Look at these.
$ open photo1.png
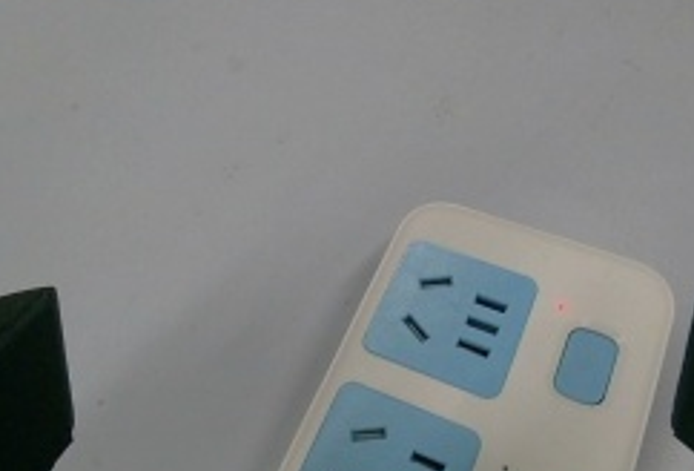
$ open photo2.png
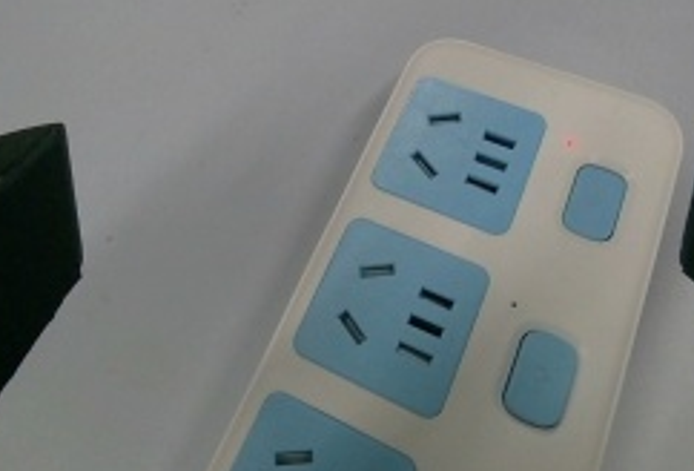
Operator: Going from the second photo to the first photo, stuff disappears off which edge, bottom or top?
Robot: Bottom.
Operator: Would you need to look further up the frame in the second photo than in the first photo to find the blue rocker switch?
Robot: Yes.
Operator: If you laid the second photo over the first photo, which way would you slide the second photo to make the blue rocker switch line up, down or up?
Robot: Down.
